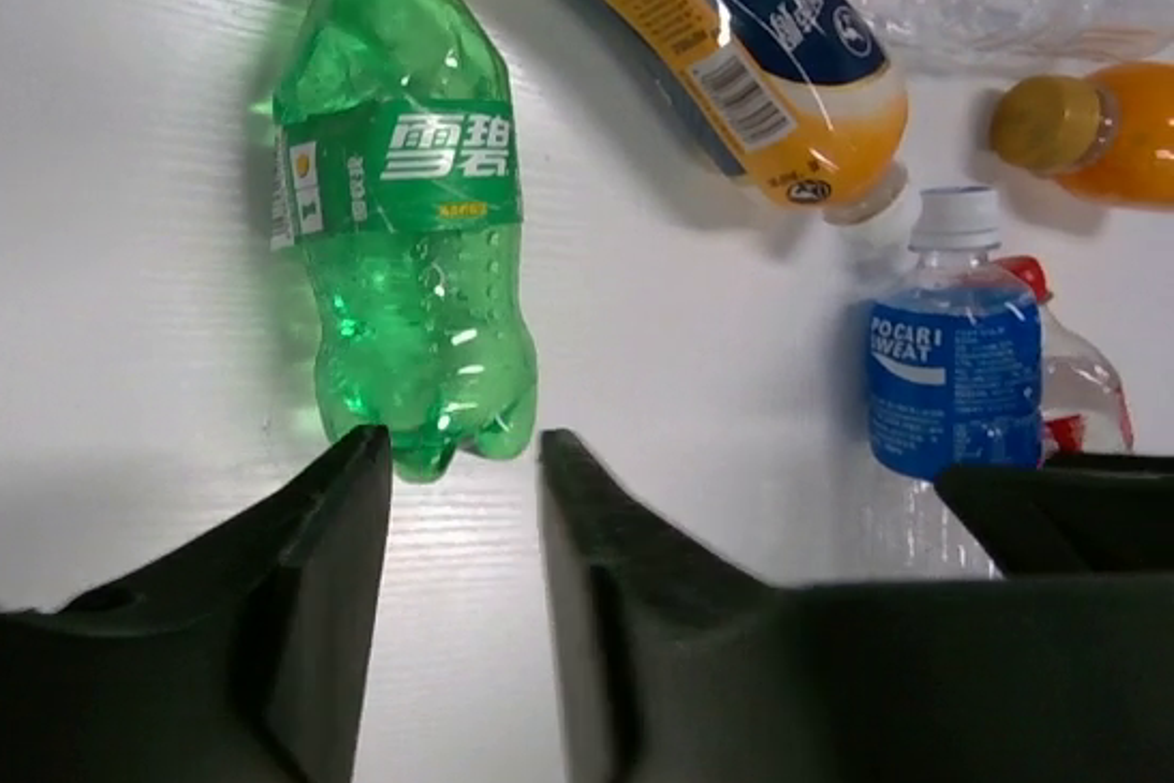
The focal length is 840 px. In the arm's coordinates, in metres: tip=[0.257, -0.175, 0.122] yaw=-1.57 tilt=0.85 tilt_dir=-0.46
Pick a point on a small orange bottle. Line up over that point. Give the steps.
Small orange bottle: at (1102, 136)
Spot straight below the gripper: (350, 381)
Gap right in the image: about 0.331 m
Gap up in the image: about 0.073 m
Image right, in the arm's axes = (cos(yaw), sin(yaw)) = (cos(-1.57), sin(-1.57)) = (0.001, -1.000)
Image up, in the arm's axes = (-sin(yaw), cos(yaw)) = (1.000, 0.001)
Move = gap right * image right + gap up * image up = 0.331 * (0.001, -1.000) + 0.073 * (1.000, 0.001) = (0.073, -0.331) m
New position = tip + move = (0.257, -0.175) + (0.073, -0.331) = (0.330, -0.506) m
Length of the move = sqrt(0.073^2 + (-0.331)^2) = 0.339 m
Already lined up (within 0.02 m)? 0.339 >= 0.02, so no
